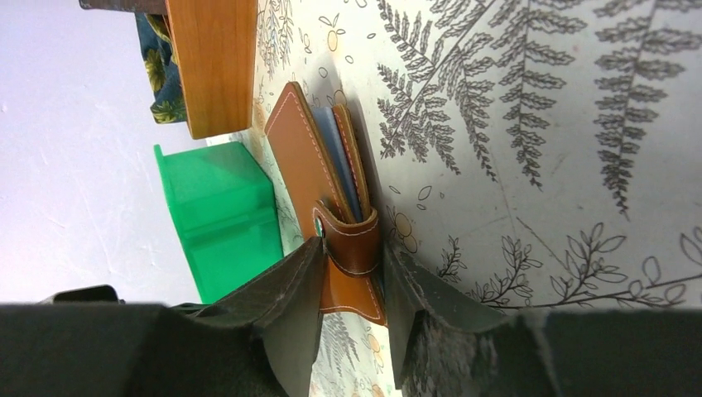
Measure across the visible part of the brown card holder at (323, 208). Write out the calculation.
Real size ≈ 10.3 cm
Edges: (294, 82), (367, 319)
Size in the image = √((367 - 294)² + (319 - 82)²) = 248 px
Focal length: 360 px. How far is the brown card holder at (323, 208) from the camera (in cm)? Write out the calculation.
Depth = focal length · real size / size in the image = 360 · 10.3 / 248 = 15.0 cm
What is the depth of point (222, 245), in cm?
28.8
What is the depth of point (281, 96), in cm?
15.3
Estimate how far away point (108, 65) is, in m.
0.596
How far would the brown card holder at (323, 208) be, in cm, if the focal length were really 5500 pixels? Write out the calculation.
Depth = focal length · real size / size in the image = 5500 · 10.3 / 248 = 228.4 cm
